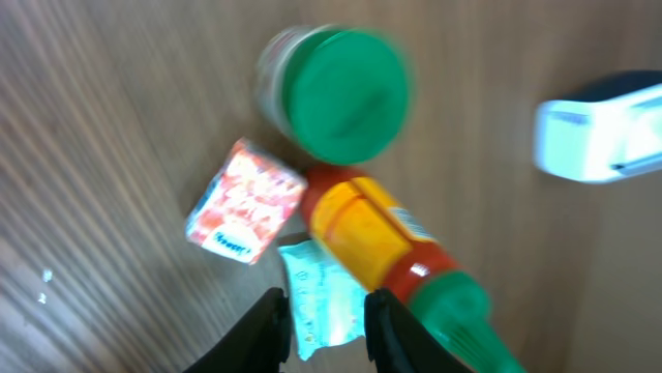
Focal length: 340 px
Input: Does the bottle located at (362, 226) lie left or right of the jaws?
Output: Right
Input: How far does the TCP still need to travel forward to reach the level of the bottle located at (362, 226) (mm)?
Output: 92 millimeters
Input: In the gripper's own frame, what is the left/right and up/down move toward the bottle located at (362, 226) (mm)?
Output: Right 18 millimeters / down 32 millimeters
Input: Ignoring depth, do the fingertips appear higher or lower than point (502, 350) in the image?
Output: Higher
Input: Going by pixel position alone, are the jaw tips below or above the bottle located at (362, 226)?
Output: Below
